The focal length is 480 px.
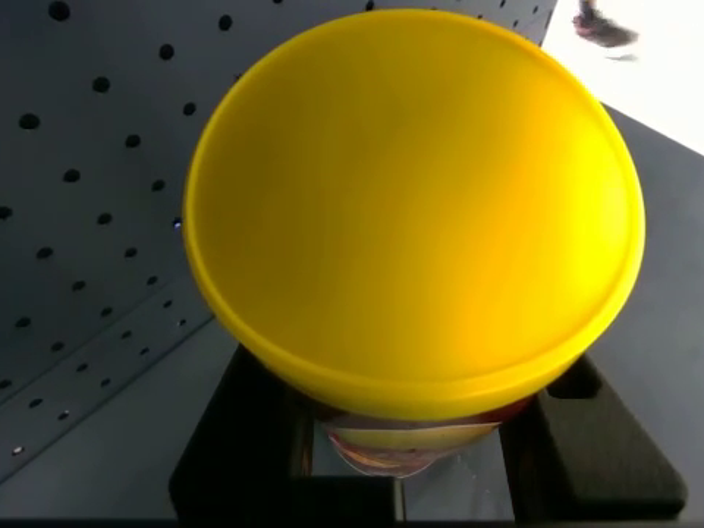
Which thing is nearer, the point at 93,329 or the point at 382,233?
the point at 382,233

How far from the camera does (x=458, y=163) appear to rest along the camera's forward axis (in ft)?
0.21

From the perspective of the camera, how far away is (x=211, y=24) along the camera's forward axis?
0.20 m

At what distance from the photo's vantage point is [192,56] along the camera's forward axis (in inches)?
7.80

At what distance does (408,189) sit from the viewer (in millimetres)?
63

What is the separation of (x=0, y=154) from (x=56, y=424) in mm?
158

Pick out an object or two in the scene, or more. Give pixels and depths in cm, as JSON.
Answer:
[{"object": "yellow lid", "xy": [414, 206], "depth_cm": 6.2}]

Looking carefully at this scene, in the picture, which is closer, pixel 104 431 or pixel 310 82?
pixel 310 82

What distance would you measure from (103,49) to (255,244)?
0.15 meters

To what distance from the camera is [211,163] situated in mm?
66

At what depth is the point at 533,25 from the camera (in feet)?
1.27

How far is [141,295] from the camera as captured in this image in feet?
0.83

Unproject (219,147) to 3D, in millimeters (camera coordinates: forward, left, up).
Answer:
(67, 18, 16)

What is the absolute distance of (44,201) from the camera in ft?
0.62

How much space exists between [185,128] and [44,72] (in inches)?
2.32

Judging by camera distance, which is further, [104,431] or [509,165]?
[104,431]

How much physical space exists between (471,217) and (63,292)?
21.7cm

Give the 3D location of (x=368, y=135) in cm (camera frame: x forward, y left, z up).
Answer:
(6.7, -0.3, 1.8)
